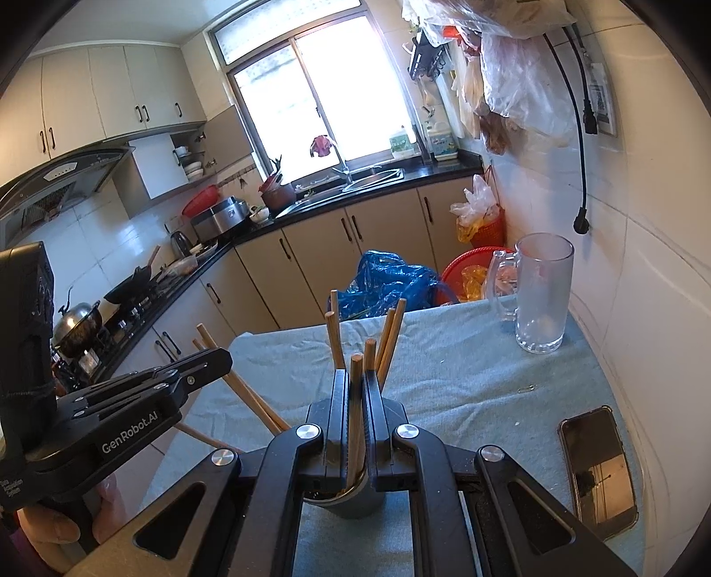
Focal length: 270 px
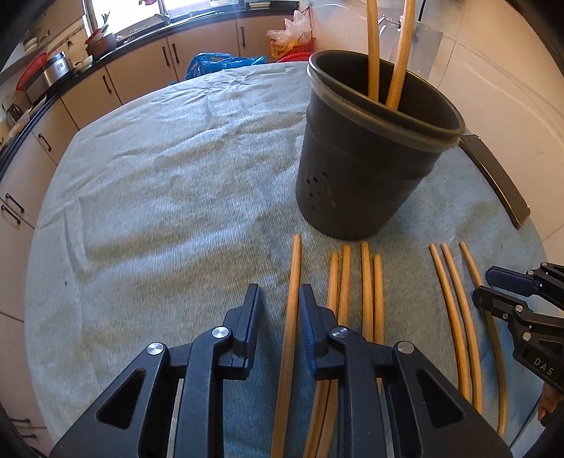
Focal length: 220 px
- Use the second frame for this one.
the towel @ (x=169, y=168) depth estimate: 176 mm
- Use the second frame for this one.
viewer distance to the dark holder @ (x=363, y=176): 91 mm
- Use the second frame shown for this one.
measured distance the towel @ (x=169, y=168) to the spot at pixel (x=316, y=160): 144 mm
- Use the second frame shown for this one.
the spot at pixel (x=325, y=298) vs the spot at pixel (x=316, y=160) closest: the spot at pixel (x=316, y=160)
